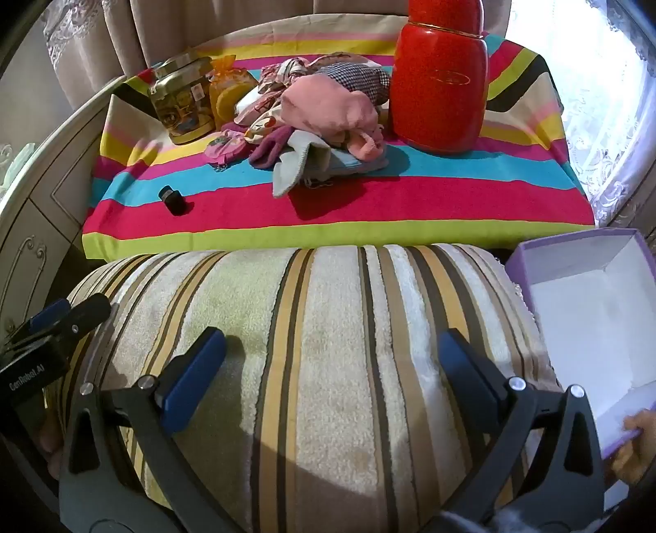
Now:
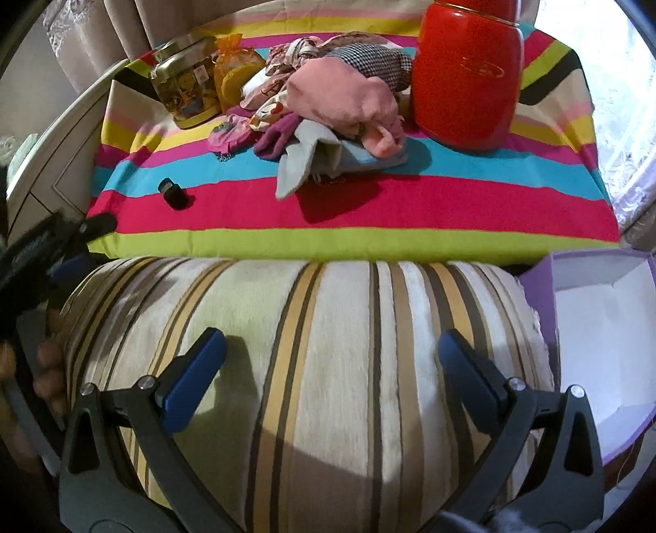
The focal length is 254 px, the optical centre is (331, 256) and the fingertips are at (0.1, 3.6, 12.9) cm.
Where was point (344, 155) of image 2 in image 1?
[332, 159]
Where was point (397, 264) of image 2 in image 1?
[384, 247]
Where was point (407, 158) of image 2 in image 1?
[387, 162]
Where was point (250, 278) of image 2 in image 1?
[244, 267]
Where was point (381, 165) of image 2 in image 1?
[365, 169]
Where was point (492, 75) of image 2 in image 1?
[461, 84]
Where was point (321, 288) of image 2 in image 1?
[312, 272]
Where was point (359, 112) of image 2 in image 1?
[344, 121]
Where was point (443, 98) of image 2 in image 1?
[418, 108]
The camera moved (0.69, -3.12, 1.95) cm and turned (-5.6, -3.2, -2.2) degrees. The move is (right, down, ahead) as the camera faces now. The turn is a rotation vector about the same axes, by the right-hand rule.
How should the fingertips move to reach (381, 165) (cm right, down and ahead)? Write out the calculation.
Same point in image 1: (365, 169)
Lens distortion: small
Without the rotation = (365, 169) rotated by (5.6, 3.2, 2.2) degrees = (385, 141)
Parallax in y = 141 - 165 = -24 px
Pixels from centre = 141 - 256 = -115 px
Depth = (focal length · move down - pixels from centre · move ahead) / parallax = (254 · (-3.12) - (-115) · 1.95) / (-24) = (-792.48 - (-224.25)) / (-24) = -568.23 / (-24) = 23.7 cm
Right of the camera ≈ 5.0 cm
Down from the camera ≈ -9.0 cm
Offset = (right, down, depth) - fingertips = (5.0, -9.0, 23.7) - (0.1, 3.6, 12.9) = (4.9, -12.6, 10.8) cm
Is that point where the fingertips would close? no
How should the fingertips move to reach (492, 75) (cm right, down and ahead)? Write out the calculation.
Same point in image 1: (461, 84)
Lens distortion: too large to triangulate
Estimated depth ≈ 15.6 cm
Right of the camera ≈ 15.3 cm
Down from the camera ≈ -17.2 cm
Offset = (right, down, depth) - fingertips = (15.3, -17.2, 15.6) - (0.1, 3.6, 12.9) = (15.2, -20.8, 2.7) cm
Is that point where the fingertips would close? no
